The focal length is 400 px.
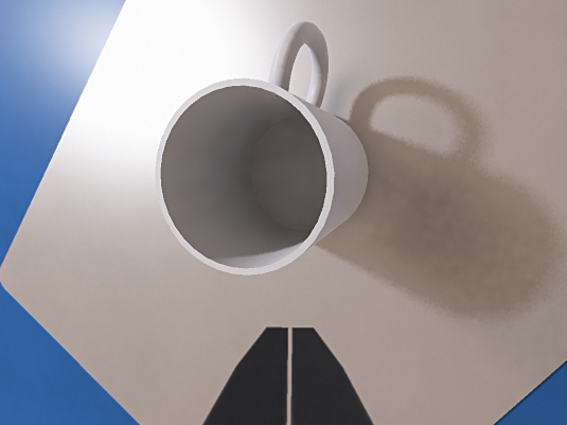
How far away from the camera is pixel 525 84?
0.232 meters

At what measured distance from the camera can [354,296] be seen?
279mm

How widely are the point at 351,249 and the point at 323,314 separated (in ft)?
0.172

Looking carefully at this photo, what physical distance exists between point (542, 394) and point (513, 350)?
3.4 cm

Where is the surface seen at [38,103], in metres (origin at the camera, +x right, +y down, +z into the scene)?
(-0.213, -0.095, 0.353)

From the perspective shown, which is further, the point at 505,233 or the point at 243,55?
the point at 243,55

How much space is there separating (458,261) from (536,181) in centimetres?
6.5

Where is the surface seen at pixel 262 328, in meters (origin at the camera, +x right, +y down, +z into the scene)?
(-0.016, 0.088, 0.305)

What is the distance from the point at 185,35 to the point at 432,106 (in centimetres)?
18.3

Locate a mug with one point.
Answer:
[260,165]

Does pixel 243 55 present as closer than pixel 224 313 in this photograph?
Yes

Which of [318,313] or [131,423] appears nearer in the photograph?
[318,313]

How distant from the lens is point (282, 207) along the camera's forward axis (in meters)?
0.284

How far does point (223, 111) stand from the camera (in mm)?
208

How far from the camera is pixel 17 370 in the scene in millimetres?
403

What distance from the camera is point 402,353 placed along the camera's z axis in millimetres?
273

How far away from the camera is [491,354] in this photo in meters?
0.254

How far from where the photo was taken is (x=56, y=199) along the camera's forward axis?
356 millimetres
